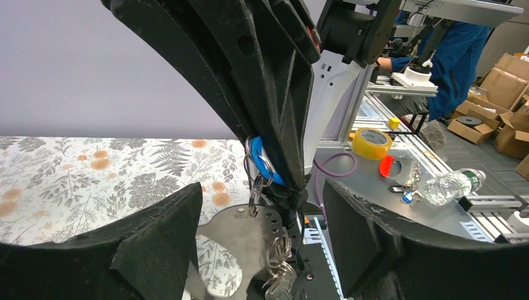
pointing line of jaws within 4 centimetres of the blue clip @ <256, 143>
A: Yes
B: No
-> A
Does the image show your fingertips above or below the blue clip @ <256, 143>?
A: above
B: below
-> B
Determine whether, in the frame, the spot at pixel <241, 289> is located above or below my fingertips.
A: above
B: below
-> B
